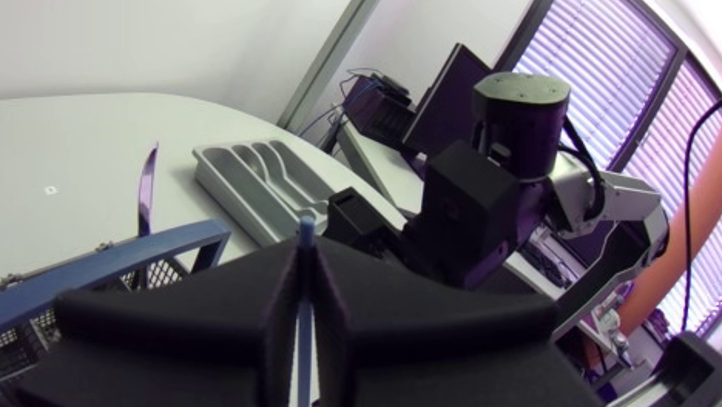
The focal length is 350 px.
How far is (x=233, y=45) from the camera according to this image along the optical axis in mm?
897

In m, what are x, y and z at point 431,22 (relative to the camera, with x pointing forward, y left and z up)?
(1.995, -0.487, 1.130)

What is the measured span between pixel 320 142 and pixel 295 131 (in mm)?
632

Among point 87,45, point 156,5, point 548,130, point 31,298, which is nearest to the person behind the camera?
point 31,298

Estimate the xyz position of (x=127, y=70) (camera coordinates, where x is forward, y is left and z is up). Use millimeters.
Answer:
(633, 536, 298)

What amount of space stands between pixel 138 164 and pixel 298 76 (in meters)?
0.957

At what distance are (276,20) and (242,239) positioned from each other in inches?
30.33

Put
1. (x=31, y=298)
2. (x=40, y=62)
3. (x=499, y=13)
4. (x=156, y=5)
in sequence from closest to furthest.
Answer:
(x=31, y=298), (x=40, y=62), (x=156, y=5), (x=499, y=13)

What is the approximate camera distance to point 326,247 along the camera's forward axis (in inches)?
3.62

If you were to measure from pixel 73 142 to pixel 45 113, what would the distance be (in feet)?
0.344

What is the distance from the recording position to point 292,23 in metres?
1.065

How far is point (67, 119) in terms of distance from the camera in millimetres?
466

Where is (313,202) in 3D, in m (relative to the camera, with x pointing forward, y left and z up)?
(0.757, 0.102, 0.001)

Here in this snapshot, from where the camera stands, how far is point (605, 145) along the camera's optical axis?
6.966 ft

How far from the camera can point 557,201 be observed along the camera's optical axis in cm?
22.1

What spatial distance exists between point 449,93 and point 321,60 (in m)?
0.553

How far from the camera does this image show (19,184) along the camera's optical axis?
31.6 centimetres

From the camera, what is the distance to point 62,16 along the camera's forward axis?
39.4 centimetres

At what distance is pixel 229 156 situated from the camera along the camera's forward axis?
0.643m

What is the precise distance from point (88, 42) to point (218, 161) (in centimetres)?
38.3

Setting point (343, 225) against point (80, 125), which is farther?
point (80, 125)

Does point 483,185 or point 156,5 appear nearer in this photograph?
point 483,185

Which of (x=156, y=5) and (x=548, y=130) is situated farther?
(x=156, y=5)
